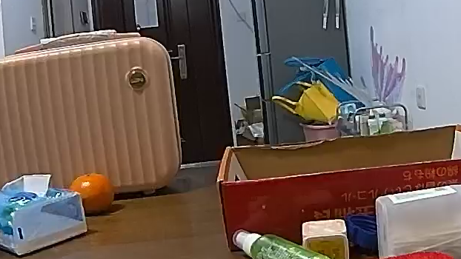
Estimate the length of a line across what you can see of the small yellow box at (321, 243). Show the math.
Physical size ≈ 4.0 cm
Edge pixels: (302, 244), (347, 242)
Size in pixels = √((347 - 302)² + (244 - 242)²) = 45 px
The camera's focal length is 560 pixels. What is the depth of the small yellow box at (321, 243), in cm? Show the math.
Distance from the camera = focal length × physical size / size in pixels = 560 × 4.0 / 45 = 49.8 cm
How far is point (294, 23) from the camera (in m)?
3.392
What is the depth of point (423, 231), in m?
0.436
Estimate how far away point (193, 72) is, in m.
5.129
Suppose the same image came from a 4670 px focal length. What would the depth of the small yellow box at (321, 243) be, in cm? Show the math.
Distance from the camera = focal length × physical size / size in pixels = 4670 × 4.0 / 45 = 415.1 cm
